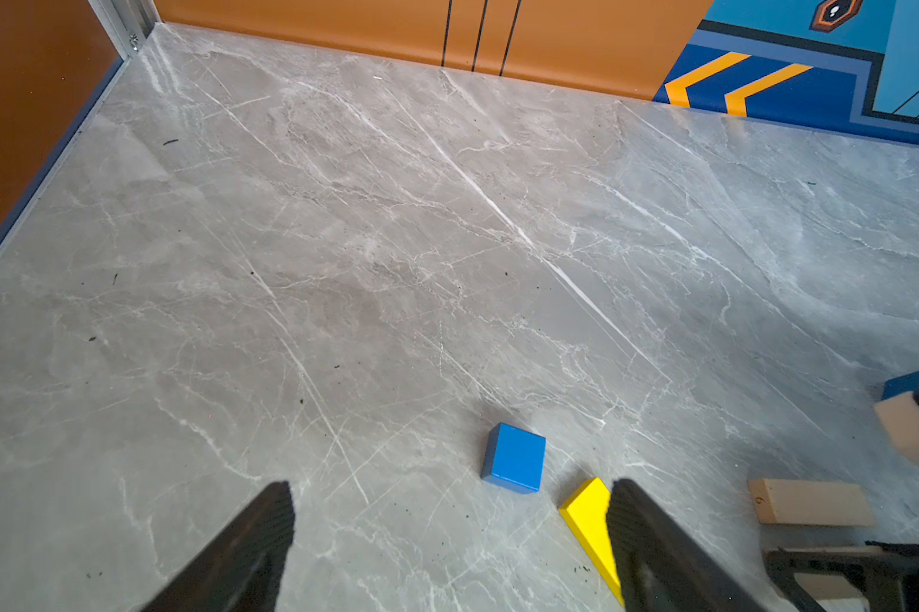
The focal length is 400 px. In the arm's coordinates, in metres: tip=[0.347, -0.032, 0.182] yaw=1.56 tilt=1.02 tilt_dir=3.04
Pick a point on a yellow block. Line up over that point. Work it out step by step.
Yellow block: at (585, 509)
Spot straight below the gripper: (405, 526)
Error right in the picture ~ 0.109 m
Error up in the picture ~ 0.007 m
Picture right, in the arm's axes = (cos(yaw), sin(yaw)) = (cos(1.56), sin(1.56)) = (0.011, 1.000)
Picture up, in the arm's axes = (-sin(yaw), cos(yaw)) = (-1.000, 0.011)
Move = error right * picture right + error up * picture up = 0.109 * (0.011, 1.000) + 0.007 * (-1.000, 0.011) = (-0.006, 0.109) m
Goal = tip + move = (0.347, -0.032) + (-0.006, 0.109) = (0.341, 0.077) m
Length of the move = sqrt((-0.006)**2 + 0.109**2) = 0.109 m
Lined up to begin with (within 0.02 m)? 0.109 >= 0.02, so no
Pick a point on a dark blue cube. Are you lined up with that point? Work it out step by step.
Dark blue cube: at (515, 450)
Spot straight below the gripper: (405, 526)
Error right in the picture ~ 0.063 m
Error up in the picture ~ 0.036 m
Picture right, in the arm's axes = (cos(yaw), sin(yaw)) = (cos(1.56), sin(1.56)) = (0.011, 1.000)
Picture up, in the arm's axes = (-sin(yaw), cos(yaw)) = (-1.000, 0.011)
Move = error right * picture right + error up * picture up = 0.063 * (0.011, 1.000) + 0.036 * (-1.000, 0.011) = (-0.035, 0.063) m
Goal = tip + move = (0.347, -0.032) + (-0.035, 0.063) = (0.312, 0.031) m
Length of the move = sqrt((-0.035)**2 + 0.063**2) = 0.072 m
Lined up (within 0.02 m)? 0.072 >= 0.02, so no
